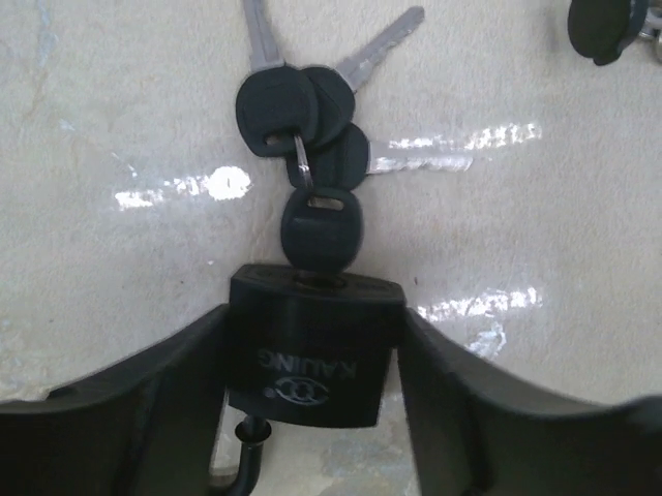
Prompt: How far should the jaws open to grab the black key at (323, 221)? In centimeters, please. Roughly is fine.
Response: 3

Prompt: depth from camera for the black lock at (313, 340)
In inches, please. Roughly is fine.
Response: 5

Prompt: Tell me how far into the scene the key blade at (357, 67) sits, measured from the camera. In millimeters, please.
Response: 136

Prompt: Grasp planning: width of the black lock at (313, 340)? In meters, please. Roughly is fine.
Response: 0.05

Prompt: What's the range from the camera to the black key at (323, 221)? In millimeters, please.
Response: 127

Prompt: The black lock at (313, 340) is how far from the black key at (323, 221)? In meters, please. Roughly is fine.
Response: 0.04

